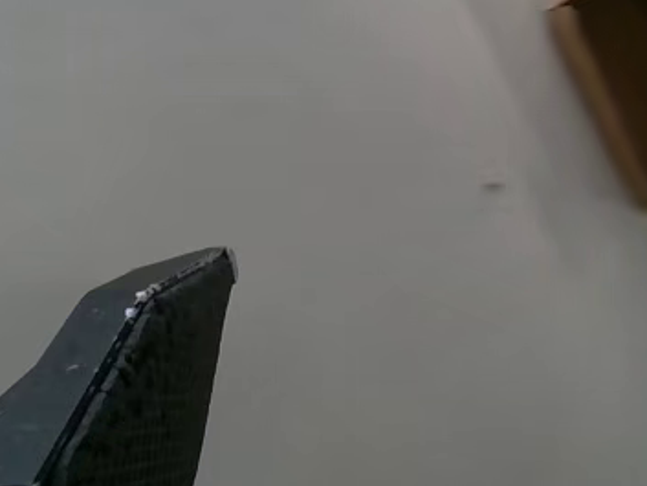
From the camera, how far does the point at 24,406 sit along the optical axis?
66 mm

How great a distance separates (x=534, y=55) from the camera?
0.17 m

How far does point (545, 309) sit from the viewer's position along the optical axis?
150mm

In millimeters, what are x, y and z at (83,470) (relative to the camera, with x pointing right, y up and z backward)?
(-19, -18, -62)

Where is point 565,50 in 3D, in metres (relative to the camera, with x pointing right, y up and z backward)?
(0.062, 0.050, -0.180)

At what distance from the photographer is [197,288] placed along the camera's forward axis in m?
0.09

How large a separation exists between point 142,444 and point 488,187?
10.1 centimetres

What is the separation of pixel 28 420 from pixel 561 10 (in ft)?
0.53

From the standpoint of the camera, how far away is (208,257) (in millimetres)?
91

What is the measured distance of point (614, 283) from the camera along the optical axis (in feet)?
0.53

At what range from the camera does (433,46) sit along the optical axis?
0.514 feet

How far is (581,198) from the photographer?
165mm

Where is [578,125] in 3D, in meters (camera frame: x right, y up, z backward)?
(0.063, 0.029, -0.175)

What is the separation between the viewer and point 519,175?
0.16 metres
